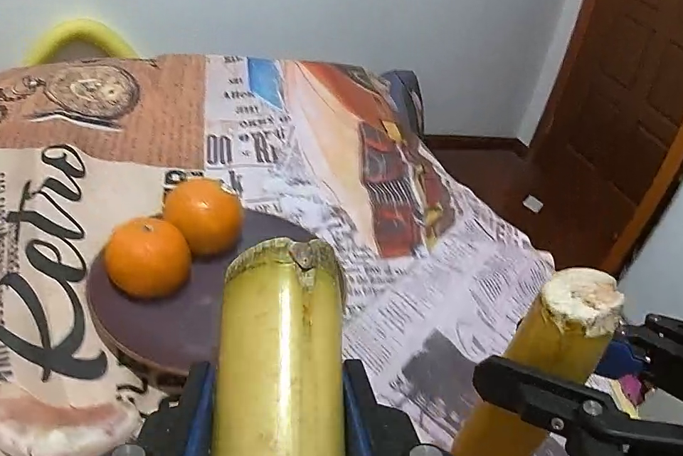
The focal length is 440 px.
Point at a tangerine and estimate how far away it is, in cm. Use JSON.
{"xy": [146, 250], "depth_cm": 29.4}
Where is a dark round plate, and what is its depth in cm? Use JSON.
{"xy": [170, 334], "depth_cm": 28.7}
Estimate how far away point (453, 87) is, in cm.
168.5
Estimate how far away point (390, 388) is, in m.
0.291
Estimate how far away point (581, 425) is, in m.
0.101
